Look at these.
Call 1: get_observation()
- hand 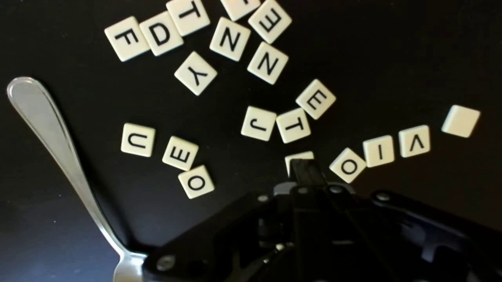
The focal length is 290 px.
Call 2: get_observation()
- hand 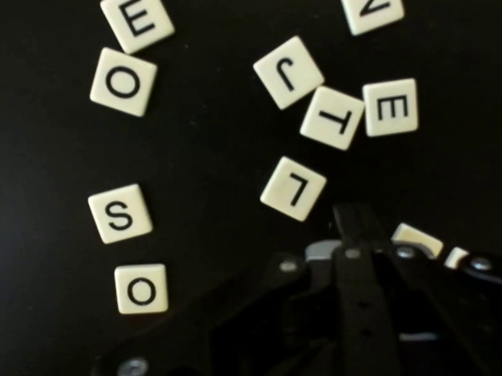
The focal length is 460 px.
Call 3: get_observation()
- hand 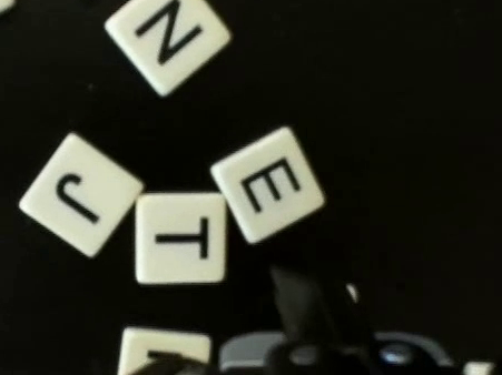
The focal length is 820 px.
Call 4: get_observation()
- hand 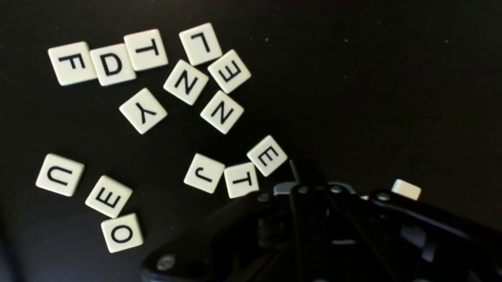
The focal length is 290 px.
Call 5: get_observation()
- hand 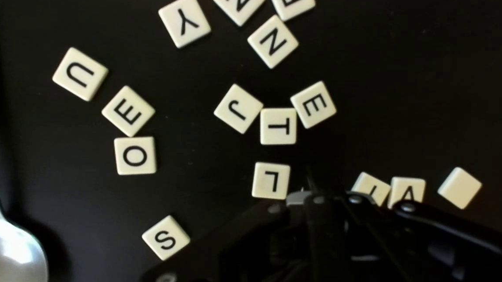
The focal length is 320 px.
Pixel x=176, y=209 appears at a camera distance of 17.3 cm.
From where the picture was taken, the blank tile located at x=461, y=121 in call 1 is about 19.2 cm away.
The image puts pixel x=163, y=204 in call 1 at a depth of 19.8 cm.
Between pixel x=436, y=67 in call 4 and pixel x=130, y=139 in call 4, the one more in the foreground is pixel x=130, y=139 in call 4.
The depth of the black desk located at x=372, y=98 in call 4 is 18.3 cm.
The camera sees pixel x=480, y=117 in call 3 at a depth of 18.3 cm.
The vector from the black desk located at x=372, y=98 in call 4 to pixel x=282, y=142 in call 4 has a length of 6.5 cm.
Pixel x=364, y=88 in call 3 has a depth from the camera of 17.6 cm.
